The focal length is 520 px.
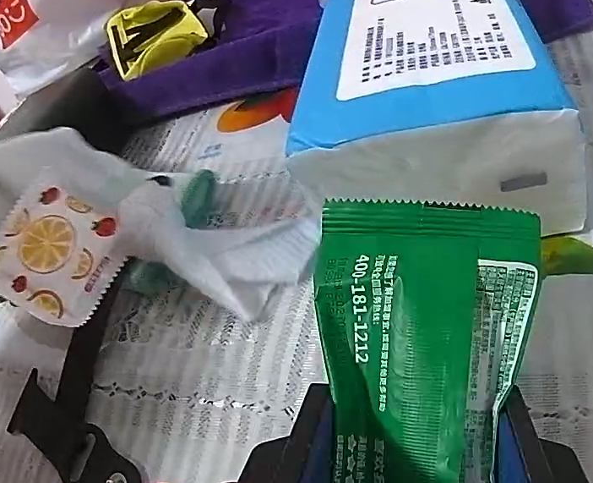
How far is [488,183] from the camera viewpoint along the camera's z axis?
0.493 ft

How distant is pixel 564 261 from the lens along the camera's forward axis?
0.154 m

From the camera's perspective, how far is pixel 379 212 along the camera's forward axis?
128mm

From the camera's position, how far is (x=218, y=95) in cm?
31.8

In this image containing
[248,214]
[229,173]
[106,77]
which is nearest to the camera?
[248,214]

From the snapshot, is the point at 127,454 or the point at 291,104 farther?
the point at 291,104

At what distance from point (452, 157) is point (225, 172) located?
0.151 metres

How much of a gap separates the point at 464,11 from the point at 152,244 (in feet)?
0.495

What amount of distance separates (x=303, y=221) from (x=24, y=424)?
0.154 meters

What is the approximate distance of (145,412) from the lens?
0.595 ft

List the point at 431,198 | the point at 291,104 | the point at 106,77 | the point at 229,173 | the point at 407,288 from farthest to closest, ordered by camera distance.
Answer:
1. the point at 106,77
2. the point at 291,104
3. the point at 229,173
4. the point at 431,198
5. the point at 407,288

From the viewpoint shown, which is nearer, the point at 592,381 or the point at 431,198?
the point at 592,381

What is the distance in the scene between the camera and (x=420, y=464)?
0.099m

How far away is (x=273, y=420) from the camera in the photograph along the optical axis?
0.158 m

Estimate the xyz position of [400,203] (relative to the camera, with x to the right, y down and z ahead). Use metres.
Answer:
(0.026, -0.010, 0.127)

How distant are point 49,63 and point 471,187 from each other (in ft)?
1.886

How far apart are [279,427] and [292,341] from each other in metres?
0.032

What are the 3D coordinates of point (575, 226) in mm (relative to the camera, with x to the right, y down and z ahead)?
(94, -6, 159)

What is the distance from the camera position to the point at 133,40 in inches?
15.12

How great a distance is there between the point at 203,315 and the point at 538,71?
149mm

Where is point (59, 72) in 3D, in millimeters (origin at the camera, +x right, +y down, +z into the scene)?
(-297, -202, 565)

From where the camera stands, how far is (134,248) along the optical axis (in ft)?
0.674

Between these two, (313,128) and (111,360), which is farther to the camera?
(111,360)
